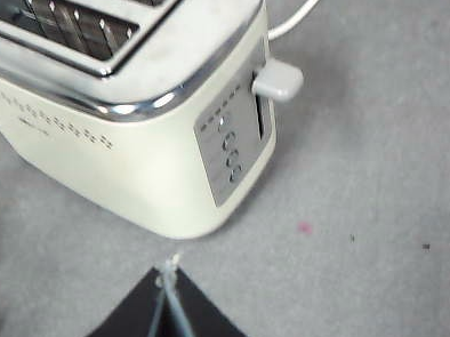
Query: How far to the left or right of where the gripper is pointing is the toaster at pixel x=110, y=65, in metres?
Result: Left: 0.039 metres
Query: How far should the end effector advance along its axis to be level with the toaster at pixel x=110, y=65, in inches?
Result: Roughly 7.9 inches
